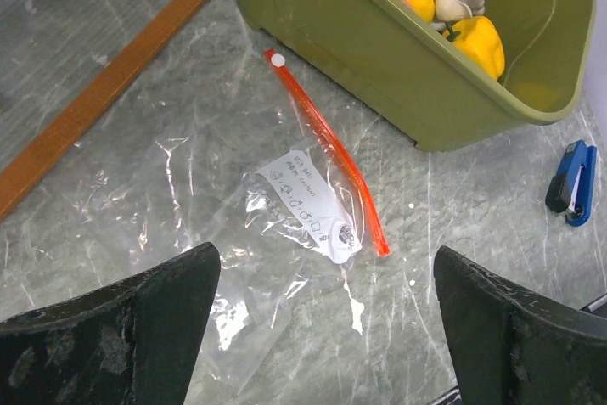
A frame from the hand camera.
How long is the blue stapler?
13.8 cm
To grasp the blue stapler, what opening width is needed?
6.6 cm
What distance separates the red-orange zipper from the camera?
42.5 cm
